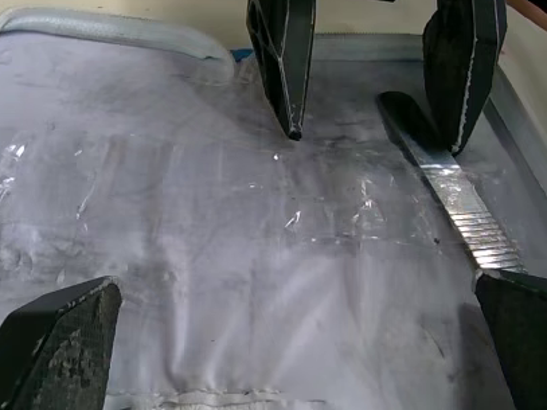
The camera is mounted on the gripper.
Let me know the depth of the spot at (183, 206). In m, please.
0.119 m

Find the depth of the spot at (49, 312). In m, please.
0.071 m

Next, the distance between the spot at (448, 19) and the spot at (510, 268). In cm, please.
7.9 cm

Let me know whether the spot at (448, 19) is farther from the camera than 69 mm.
Yes

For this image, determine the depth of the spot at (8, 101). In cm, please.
14.7 cm

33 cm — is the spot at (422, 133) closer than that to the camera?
Yes

